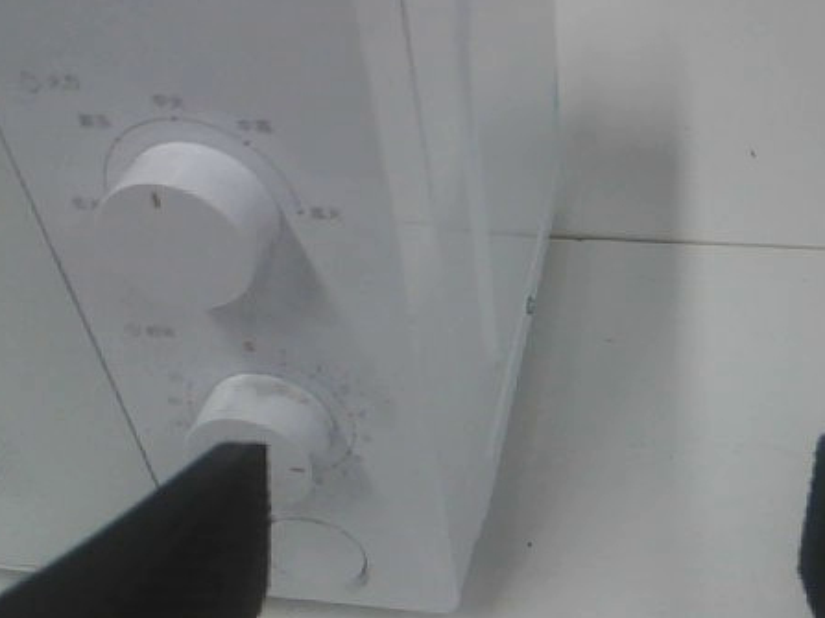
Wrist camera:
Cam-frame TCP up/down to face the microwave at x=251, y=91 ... up
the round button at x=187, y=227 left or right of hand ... left
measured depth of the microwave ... 0.202 metres
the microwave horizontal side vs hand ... left
